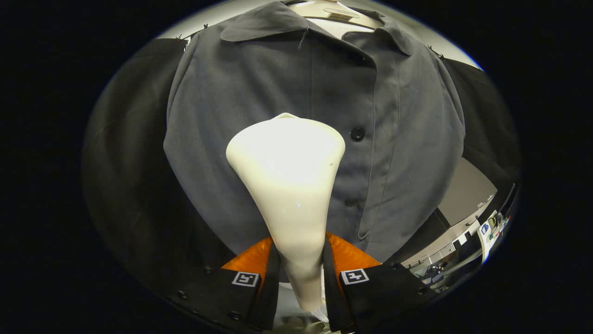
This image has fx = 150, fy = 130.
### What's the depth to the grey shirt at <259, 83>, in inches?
4.7 in.

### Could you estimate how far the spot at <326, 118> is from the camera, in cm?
14.2 cm.

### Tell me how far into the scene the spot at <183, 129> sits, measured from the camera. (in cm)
13.1 cm.

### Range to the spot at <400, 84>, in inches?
4.8 in.

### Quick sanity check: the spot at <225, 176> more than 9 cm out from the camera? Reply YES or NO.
YES.

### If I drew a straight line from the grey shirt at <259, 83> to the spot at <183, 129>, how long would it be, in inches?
4.2 in.

